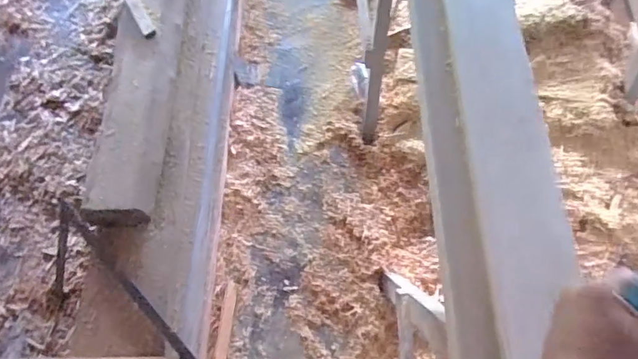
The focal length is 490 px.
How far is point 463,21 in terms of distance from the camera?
0.739m

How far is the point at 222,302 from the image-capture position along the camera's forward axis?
1331 mm

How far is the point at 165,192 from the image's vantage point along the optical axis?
3.703 ft

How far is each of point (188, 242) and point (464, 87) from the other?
0.741 metres

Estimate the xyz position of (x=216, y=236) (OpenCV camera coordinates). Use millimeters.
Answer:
(-296, 165, 1407)

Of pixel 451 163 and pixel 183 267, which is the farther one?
pixel 183 267

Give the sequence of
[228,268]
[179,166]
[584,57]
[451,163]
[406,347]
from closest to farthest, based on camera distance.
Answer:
[451,163] → [406,347] → [179,166] → [228,268] → [584,57]

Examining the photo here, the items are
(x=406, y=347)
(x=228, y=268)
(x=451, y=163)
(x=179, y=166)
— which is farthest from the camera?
(x=228, y=268)

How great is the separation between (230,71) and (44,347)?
0.995 m

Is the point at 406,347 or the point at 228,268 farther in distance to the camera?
the point at 228,268

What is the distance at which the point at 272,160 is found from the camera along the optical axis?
5.085 ft

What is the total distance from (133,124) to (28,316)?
637mm

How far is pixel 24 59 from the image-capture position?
1.632 meters

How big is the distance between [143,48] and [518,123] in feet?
2.993

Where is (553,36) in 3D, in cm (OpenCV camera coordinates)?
(75.8, -46.4, 161.0)

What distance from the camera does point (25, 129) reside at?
1514 mm

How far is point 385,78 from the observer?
64.66 inches

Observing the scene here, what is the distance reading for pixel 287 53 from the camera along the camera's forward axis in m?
1.752

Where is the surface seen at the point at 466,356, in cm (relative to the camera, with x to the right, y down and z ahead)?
(16.2, 19.5, 54.1)

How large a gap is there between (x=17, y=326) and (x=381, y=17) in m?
1.288

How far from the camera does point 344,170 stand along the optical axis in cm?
155.3

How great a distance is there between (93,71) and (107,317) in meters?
0.977

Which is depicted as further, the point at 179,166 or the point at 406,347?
the point at 179,166
